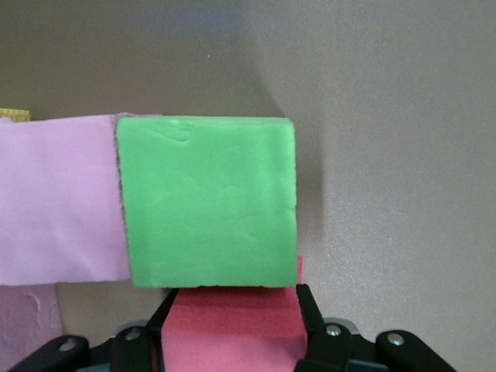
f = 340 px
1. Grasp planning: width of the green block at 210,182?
5.9 centimetres
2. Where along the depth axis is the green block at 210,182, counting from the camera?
11.5 centimetres
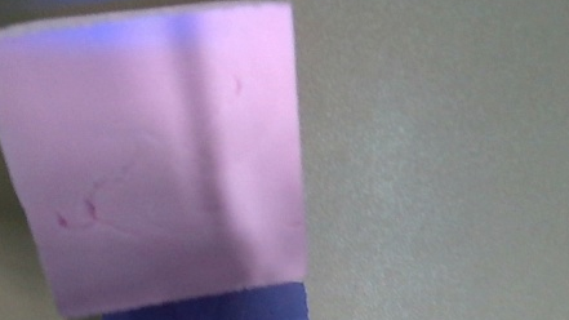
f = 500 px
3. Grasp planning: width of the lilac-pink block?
6.0 centimetres
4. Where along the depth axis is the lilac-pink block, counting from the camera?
10.1 centimetres
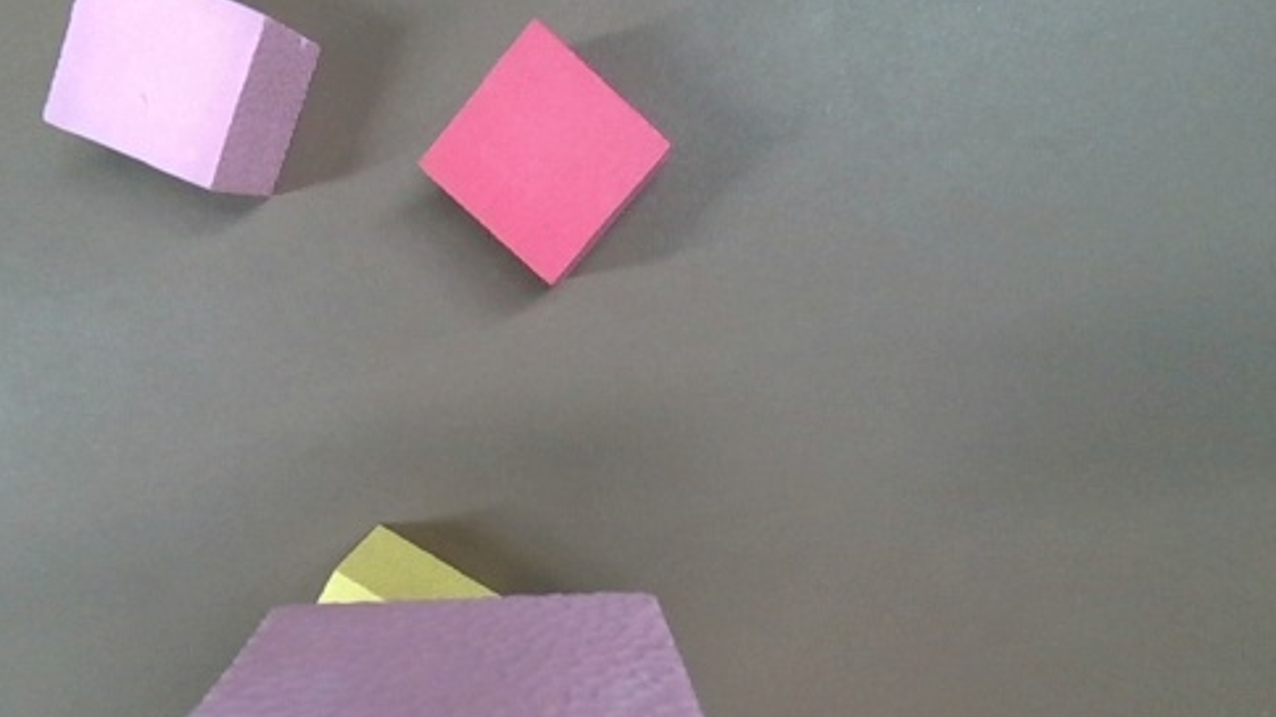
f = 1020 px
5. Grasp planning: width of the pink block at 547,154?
6.0 centimetres
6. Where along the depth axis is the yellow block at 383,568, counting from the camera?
39.0 centimetres
